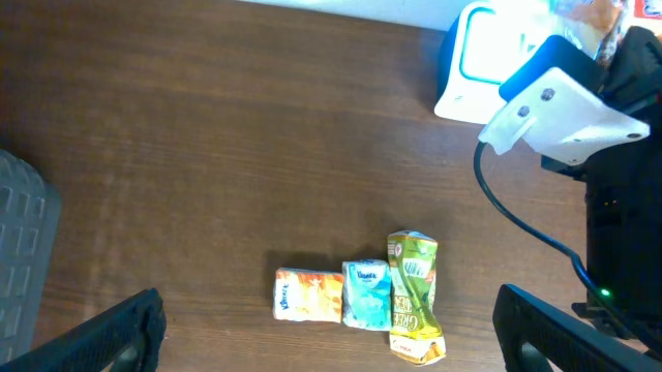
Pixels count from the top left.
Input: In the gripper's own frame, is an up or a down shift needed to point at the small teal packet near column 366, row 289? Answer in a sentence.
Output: For pointing at the small teal packet near column 366, row 289, the required vertical shift in the gripper's frame is down.
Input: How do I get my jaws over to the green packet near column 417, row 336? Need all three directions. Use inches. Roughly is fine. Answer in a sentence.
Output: 3 in right, 9 in down and 7 in forward to get there.
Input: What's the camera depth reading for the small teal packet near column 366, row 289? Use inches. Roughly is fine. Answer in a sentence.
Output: The depth is 14 in.
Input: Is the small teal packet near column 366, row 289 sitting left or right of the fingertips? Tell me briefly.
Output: The small teal packet near column 366, row 289? right.
